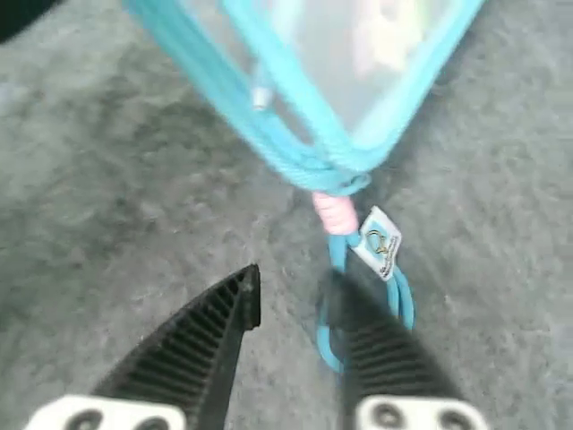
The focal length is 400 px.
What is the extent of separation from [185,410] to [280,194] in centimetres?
13.8

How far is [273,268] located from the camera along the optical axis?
0.20 metres

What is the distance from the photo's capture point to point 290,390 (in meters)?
0.20

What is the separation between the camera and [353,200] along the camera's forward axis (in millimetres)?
213

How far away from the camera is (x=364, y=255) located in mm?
210

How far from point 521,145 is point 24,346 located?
0.28 meters

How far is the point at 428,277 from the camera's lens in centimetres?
21.8

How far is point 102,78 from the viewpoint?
0.638 ft

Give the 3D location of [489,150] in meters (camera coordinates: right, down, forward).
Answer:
(0.109, -0.036, 0.229)

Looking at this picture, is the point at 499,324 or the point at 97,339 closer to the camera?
the point at 97,339

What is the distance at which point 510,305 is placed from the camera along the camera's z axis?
22.5 centimetres

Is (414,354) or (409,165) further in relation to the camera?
(409,165)

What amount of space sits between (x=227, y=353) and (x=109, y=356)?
118 millimetres

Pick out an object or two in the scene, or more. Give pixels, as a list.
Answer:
- zip cord (398, 300)

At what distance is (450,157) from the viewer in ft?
0.73

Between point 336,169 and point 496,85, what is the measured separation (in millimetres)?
147

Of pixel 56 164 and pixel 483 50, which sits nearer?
pixel 56 164

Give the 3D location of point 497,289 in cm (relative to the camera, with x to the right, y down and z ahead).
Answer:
(11.2, 4.1, 22.4)
